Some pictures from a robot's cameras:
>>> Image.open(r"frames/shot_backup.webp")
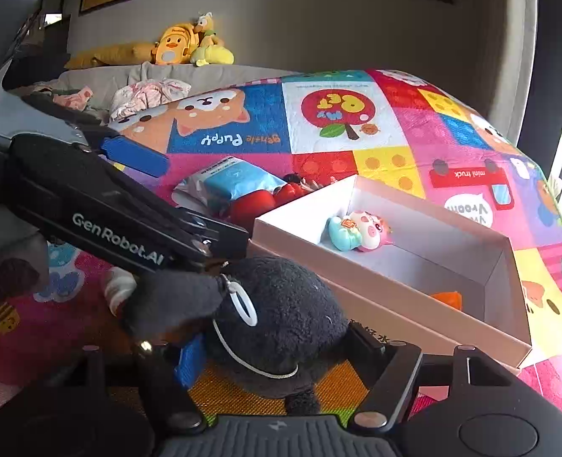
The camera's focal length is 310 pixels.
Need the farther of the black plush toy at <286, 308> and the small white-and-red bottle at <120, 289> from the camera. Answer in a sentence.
Ranking the black plush toy at <286, 308> and the small white-and-red bottle at <120, 289> by depth, the farther comes out as the small white-and-red bottle.
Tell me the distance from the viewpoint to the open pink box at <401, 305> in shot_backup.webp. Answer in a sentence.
The z-distance from the camera to the open pink box at <401, 305> in shot_backup.webp is 16.6 cm.
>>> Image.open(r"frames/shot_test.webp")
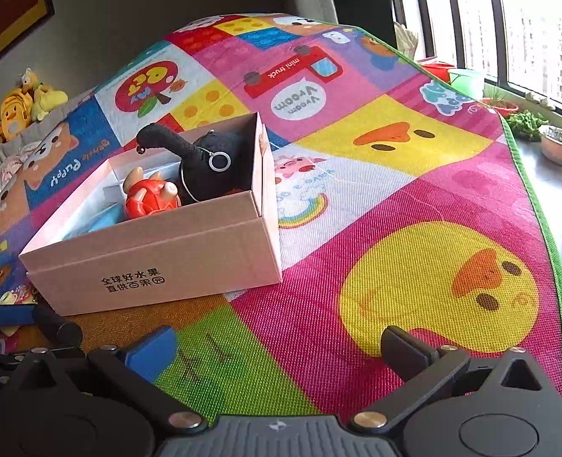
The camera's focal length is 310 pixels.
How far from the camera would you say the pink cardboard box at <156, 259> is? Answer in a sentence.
The range from the camera to the pink cardboard box at <156, 259> is 18.4 cm.
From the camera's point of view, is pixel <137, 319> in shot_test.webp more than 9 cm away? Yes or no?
Yes
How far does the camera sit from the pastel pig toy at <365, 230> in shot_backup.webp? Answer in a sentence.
The range from the camera to the pastel pig toy at <365, 230> in shot_backup.webp is 31.5 cm.
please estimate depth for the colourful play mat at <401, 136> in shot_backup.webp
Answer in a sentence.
Looking through the camera, the colourful play mat at <401, 136> in shot_backup.webp is about 48.5 cm away.
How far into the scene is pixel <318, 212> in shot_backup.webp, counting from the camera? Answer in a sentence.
The camera sees pixel <318, 212> in shot_backup.webp at a depth of 29.9 cm.
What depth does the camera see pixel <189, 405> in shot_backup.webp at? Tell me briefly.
Pixel <189, 405> in shot_backup.webp sits 5.8 cm from the camera.
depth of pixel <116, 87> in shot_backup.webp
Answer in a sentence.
From the lens, pixel <116, 87> in shot_backup.webp is about 148.0 cm away.
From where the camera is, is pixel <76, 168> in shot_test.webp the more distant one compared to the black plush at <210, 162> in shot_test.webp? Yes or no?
Yes
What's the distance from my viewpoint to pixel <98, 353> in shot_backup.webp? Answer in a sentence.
In camera coordinates, pixel <98, 353> in shot_backup.webp has a depth of 7.6 cm.
